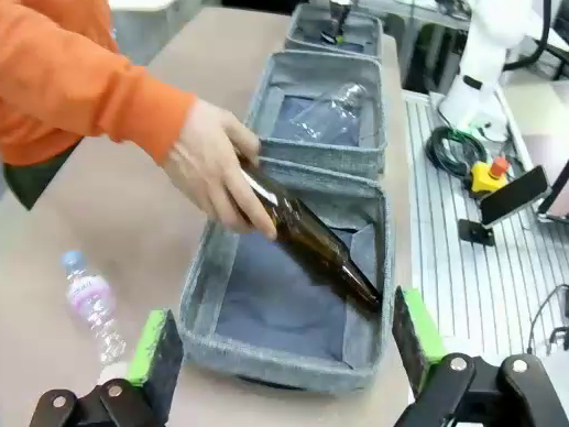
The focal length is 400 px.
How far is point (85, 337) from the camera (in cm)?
44.6
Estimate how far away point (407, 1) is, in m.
1.769
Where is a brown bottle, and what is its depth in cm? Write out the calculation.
Pixel: (312, 247)
Edge pixels: (299, 249), (324, 224)
Size in pixels = √((324 − 299)² + (249 − 224)²) = 35 px
Physical size ≈ 4.6 cm
Depth = focal length × physical size / size in pixels = 400 × 4.6 / 35 = 52.6 cm
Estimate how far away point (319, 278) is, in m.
0.520
